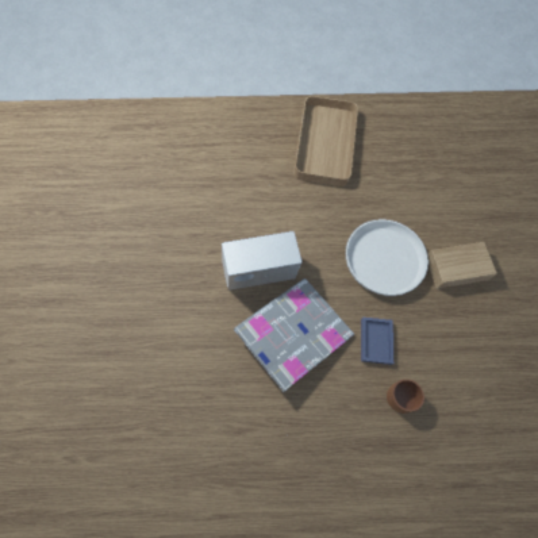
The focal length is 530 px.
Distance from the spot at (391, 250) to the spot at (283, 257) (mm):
220
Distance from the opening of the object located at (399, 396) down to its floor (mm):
31
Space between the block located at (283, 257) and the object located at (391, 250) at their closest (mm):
92
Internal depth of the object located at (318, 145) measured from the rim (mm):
26
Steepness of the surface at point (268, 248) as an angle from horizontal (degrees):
0
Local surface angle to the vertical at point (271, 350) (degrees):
79
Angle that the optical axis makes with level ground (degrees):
69
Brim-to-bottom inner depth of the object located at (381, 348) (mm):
8
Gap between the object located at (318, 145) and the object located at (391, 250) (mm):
93
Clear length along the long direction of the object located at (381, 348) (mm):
63
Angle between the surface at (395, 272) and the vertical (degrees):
90
